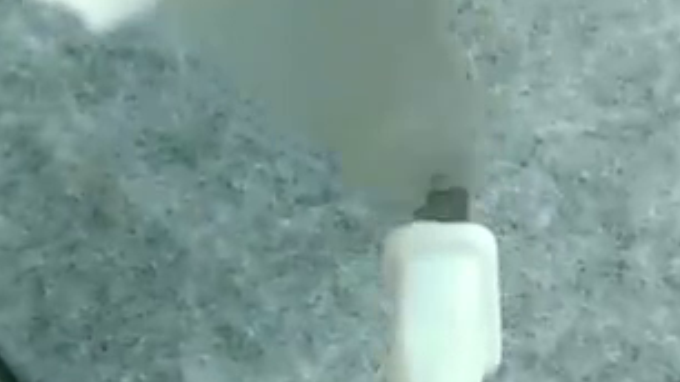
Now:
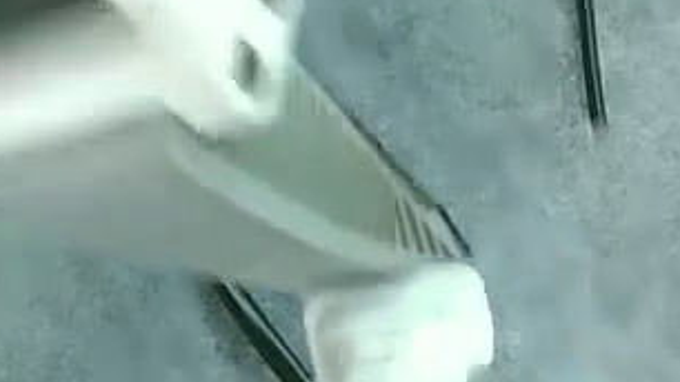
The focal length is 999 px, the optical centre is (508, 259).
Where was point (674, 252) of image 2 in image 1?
[523, 332]
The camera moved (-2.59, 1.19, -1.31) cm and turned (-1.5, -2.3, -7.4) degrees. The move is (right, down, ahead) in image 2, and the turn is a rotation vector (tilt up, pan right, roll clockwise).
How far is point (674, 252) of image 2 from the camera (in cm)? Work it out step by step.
Match in image 1: (523, 332)
Lens distortion: small
Corrected for the turn = (523, 332) rotated by (1.5, 2.3, 7.4) degrees = (555, 310)
Parallax in x = 555 - 674 = -119 px
Pixels from centre = 555 - 508 = 47 px
Depth = (focal length × move right - pixels from centre × move ahead) / parallax = (999 × (-2.59) - 47 × (-1.31)) / (-119) = (-2587.41 - (-61.57)) / (-119) = -2525.84 / (-119) = 21.2 cm
